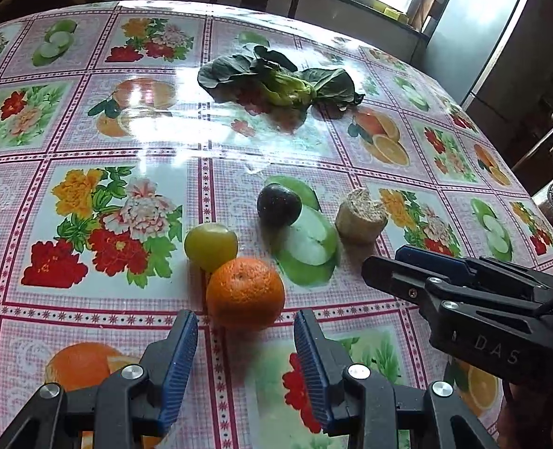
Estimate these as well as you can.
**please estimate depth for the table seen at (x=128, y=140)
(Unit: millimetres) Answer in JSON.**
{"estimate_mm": 191}

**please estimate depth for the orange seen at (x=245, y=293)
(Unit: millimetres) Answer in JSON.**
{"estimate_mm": 119}

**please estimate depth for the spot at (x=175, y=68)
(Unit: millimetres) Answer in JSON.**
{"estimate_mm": 256}

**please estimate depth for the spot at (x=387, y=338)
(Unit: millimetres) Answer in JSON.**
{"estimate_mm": 160}

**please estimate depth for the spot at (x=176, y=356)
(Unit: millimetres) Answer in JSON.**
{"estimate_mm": 84}

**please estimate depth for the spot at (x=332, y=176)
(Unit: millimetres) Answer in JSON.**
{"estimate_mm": 233}

